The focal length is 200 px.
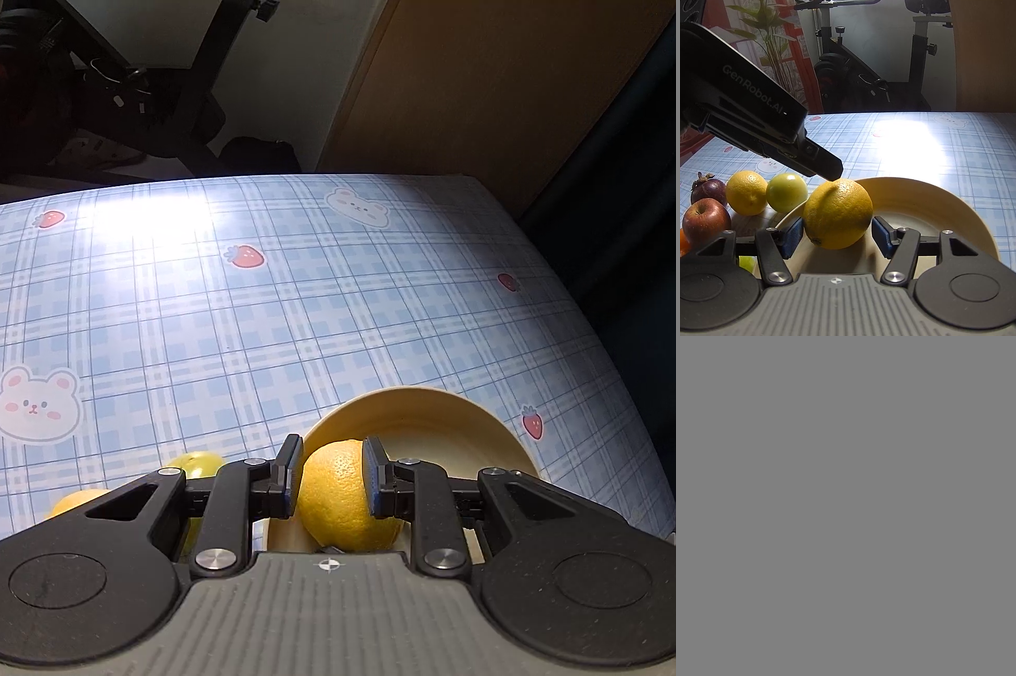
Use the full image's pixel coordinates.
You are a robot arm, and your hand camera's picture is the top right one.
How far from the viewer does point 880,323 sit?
0.038 m

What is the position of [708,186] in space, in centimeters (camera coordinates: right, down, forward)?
(-18.4, 2.3, 21.5)

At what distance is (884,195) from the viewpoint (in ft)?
0.638

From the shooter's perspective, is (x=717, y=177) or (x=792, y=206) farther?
(x=717, y=177)

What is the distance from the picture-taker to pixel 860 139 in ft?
1.056

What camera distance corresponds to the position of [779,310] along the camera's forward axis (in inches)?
1.59

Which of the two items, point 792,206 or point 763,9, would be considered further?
point 763,9

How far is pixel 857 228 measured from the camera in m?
0.132

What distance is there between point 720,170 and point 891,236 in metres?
0.366

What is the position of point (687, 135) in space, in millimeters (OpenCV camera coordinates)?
(-731, -156, 681)

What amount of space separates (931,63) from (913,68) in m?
0.275

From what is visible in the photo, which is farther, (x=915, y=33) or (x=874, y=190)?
(x=915, y=33)

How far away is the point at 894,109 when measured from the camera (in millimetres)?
943

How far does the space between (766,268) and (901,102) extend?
95.4cm

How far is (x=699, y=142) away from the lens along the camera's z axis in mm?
737

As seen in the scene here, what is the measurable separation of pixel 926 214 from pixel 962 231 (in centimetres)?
4.1

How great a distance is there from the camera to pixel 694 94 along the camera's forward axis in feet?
0.240
